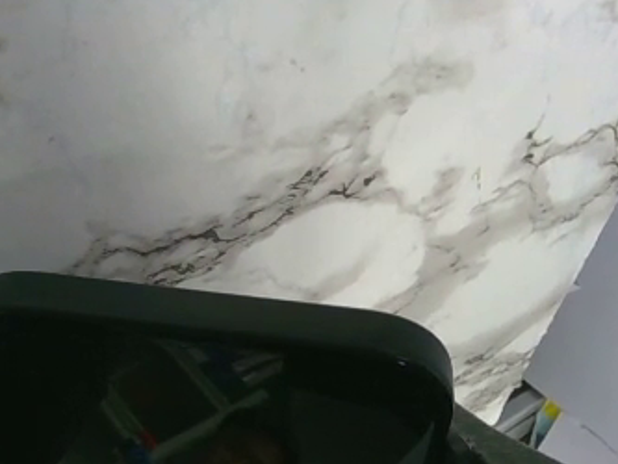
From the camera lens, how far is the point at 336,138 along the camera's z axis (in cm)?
16.6

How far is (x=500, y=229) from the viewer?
25.1 centimetres

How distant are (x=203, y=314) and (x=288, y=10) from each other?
6.1cm

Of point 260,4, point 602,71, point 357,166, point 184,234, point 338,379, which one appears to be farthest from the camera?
point 602,71

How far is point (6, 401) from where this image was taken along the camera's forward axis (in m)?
0.109

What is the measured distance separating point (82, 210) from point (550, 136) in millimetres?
156

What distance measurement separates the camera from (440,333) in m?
0.274

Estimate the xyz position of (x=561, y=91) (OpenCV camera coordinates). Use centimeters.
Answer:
(7.2, -4.0, 22.0)

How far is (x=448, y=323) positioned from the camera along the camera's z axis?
0.272 m

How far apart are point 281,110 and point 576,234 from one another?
0.189 m

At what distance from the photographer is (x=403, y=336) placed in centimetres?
10.8

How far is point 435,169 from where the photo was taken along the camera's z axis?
201 mm

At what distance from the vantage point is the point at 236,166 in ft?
0.491

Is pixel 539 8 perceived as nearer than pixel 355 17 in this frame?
No

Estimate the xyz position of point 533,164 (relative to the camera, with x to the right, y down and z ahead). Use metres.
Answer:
(0.069, -0.021, 0.237)

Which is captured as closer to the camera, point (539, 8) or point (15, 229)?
point (15, 229)

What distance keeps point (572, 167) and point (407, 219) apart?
0.083 m

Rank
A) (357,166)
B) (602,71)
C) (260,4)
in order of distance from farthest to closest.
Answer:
1. (602,71)
2. (357,166)
3. (260,4)

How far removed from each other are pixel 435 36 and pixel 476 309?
0.138m

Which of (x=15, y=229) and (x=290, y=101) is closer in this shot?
(x=15, y=229)

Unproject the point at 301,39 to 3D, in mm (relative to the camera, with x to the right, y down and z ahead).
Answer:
(-2, -36, 141)

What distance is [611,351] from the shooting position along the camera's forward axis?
15.19 inches
